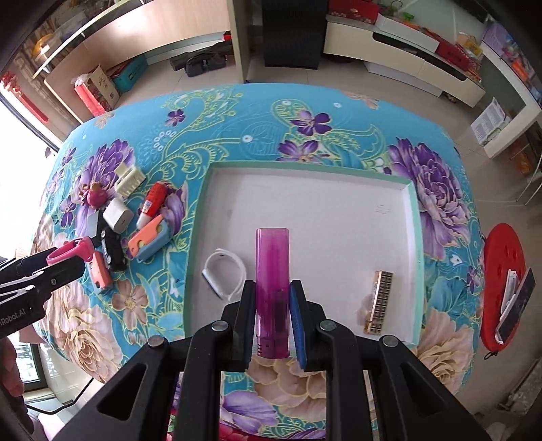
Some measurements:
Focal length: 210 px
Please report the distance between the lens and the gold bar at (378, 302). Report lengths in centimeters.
21.6 centimeters
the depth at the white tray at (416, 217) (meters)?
0.233 meters
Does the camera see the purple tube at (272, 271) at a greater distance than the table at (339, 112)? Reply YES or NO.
NO
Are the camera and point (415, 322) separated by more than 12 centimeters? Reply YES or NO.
YES
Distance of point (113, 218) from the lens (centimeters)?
25.2 centimeters
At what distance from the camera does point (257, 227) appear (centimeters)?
26.2 centimeters
